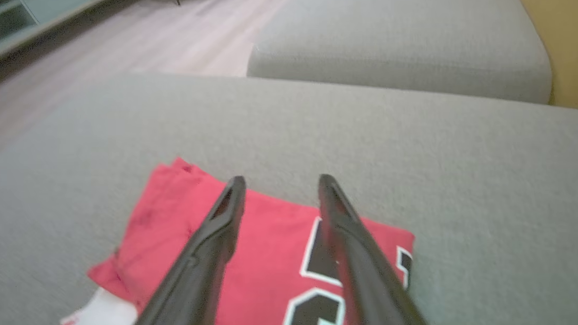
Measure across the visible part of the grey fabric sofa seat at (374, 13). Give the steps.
Actual size: about 49.2 cm
Edges: (284, 5), (533, 28)
Size in the image = sqrt((533 - 284)^2 + (28 - 5)^2) = 250 px
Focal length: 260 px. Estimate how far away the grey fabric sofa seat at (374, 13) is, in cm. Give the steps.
Distance = focal length * actual size / size in the image = 260 * 49.2 / 250 = 51.2 cm
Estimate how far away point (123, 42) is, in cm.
159.0
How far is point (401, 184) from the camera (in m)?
0.222
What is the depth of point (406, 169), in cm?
23.1
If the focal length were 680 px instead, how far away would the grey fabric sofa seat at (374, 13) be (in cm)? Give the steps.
Distance = focal length * actual size / size in the image = 680 * 49.2 / 250 = 133.8 cm
